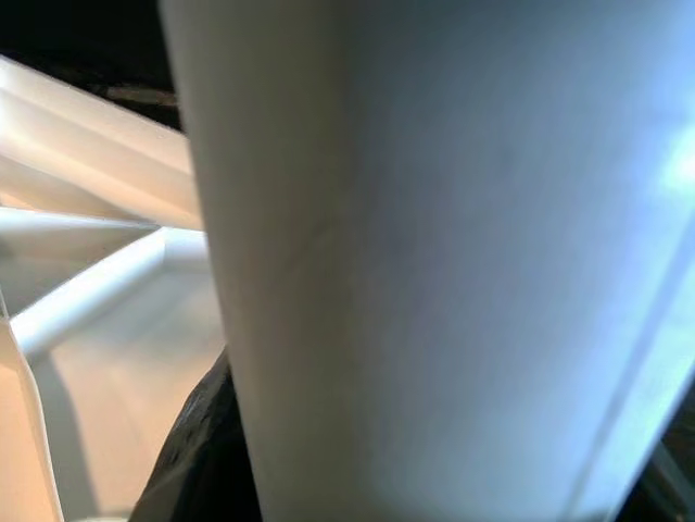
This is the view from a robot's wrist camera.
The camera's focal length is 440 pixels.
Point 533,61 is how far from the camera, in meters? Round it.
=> ~0.04 m
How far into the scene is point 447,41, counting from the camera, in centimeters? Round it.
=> ~4 cm
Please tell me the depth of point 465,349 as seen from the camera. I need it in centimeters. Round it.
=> ~5 cm
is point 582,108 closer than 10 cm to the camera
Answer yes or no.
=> yes
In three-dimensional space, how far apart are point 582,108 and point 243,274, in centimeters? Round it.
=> ~5 cm
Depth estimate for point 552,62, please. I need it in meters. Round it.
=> ~0.04 m
